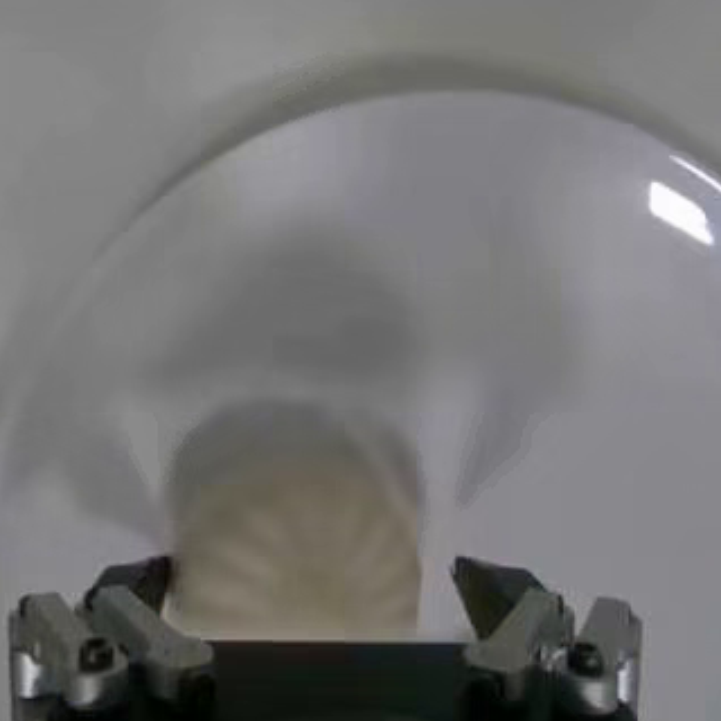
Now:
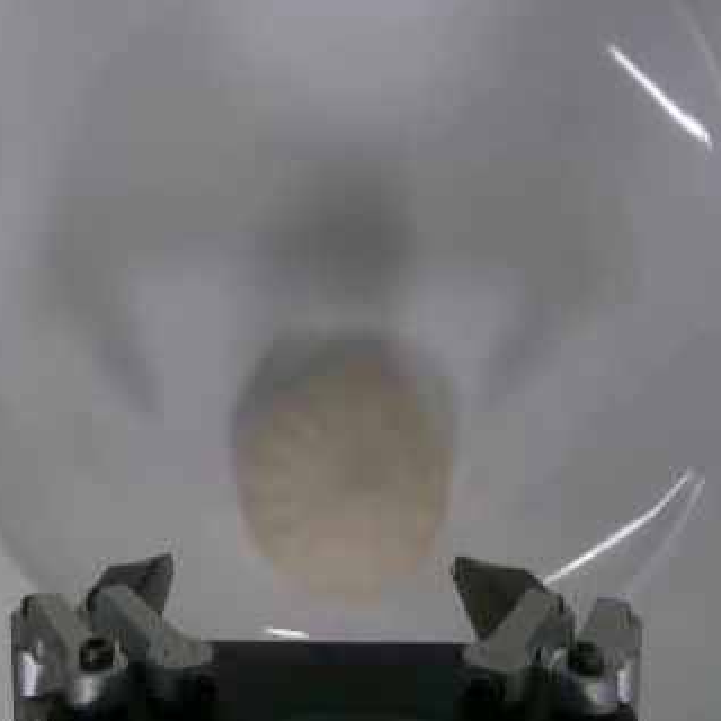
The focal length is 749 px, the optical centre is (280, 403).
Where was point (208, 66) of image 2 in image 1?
[300, 349]
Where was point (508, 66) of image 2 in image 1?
[618, 322]
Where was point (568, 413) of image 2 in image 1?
[707, 683]
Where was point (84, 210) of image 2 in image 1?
[170, 522]
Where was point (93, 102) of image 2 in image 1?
[176, 402]
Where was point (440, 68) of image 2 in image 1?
[547, 330]
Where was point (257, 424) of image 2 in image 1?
out of view
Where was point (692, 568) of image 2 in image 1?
out of view
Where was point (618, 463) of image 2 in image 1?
out of view
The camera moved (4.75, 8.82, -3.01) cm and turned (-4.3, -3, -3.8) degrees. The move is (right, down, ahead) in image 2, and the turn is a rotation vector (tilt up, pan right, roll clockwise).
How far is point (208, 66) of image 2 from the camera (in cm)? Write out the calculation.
Match in image 1: (300, 349)
Lens distortion: small
Without the rotation = (300, 349) rotated by (4.3, 3, 3.8) degrees = (345, 295)
Disparity in y = 295 - 66 = 229 px
Pixels from centre = 295 - 403 = -108 px
Depth = (focal length × move down - pixels from centre × move ahead) / disparity = (749 × 8.82 - (-108) × (-3.01)) / 229 = (6606.18 - 325.08) / 229 = 6281.1 / 229 = 27.4 cm
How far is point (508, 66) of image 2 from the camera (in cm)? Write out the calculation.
Match in image 1: (618, 322)
Lens distortion: small
Without the rotation = (618, 322) rotated by (4.3, 3, 3.8) degrees = (677, 287)
Disparity in y = 287 - 66 = 221 px
Pixels from centre = 287 - 403 = -116 px
Depth = (focal length × move down - pixels from centre × move ahead) / disparity = (749 × 8.82 - (-116) × (-3.01)) / 221 = (6606.18 - 349.16) / 221 = 6257.02 / 221 = 28.3 cm
